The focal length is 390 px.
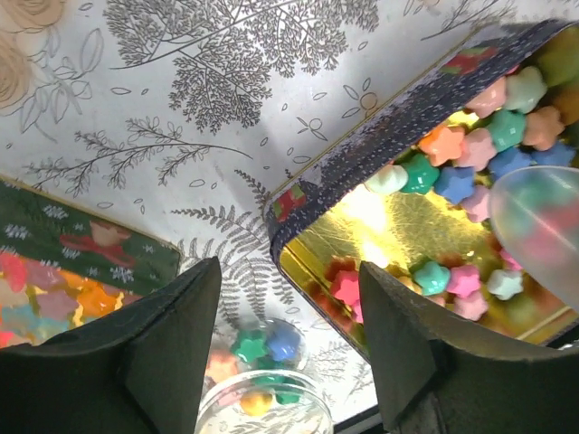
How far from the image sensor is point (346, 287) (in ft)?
0.780

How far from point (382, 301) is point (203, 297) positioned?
0.176ft

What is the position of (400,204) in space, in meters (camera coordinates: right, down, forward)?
(0.068, -0.007, 0.238)

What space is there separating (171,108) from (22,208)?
0.085 m

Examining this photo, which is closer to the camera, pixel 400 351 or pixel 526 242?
pixel 400 351

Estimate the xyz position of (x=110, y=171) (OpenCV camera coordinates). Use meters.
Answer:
(-0.094, -0.024, 0.206)

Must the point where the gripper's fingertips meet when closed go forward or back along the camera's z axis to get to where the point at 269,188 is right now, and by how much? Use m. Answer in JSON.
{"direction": "forward", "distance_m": 0.076}

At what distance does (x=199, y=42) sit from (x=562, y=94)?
0.192 metres

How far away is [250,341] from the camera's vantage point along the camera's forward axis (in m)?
0.250

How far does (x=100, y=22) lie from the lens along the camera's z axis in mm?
177

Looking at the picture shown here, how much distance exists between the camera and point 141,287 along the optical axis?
0.597 ft

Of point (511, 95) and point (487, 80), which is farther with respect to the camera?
point (511, 95)

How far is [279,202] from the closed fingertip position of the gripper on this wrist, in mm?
70

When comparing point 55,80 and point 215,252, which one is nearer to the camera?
point 55,80

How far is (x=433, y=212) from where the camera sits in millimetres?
245

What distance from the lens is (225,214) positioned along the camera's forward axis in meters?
0.227

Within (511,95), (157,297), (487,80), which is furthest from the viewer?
(511,95)

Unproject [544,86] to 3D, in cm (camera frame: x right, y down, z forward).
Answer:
(13.7, -7.0, 20.6)

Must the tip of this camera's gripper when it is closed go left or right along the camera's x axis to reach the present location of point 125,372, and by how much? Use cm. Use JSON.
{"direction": "left", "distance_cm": 2.7}

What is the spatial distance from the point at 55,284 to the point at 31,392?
19.8cm

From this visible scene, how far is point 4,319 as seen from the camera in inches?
8.70

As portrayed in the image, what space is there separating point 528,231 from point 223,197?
0.156 meters

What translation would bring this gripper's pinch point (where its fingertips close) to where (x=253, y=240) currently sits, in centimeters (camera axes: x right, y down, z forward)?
(-2.1, -0.6, 8.7)

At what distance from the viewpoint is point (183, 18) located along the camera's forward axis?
0.182 metres

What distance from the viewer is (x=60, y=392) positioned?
0.164 ft

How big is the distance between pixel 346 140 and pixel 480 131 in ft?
0.243

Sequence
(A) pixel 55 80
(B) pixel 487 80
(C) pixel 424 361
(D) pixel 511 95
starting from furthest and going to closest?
(D) pixel 511 95 > (A) pixel 55 80 > (B) pixel 487 80 > (C) pixel 424 361
